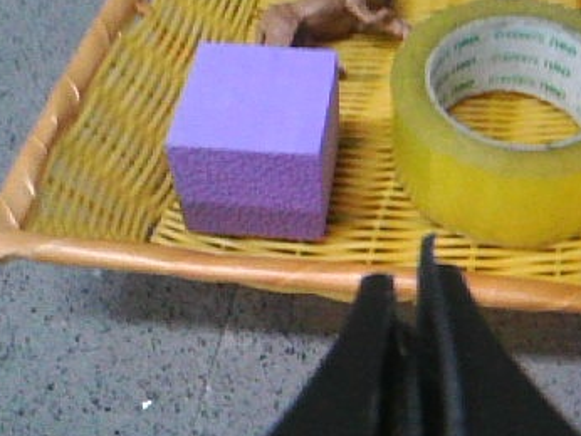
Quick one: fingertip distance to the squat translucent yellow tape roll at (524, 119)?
11.5 in, roughly.
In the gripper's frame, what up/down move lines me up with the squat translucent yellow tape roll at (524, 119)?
You'd move 3.0 in down.
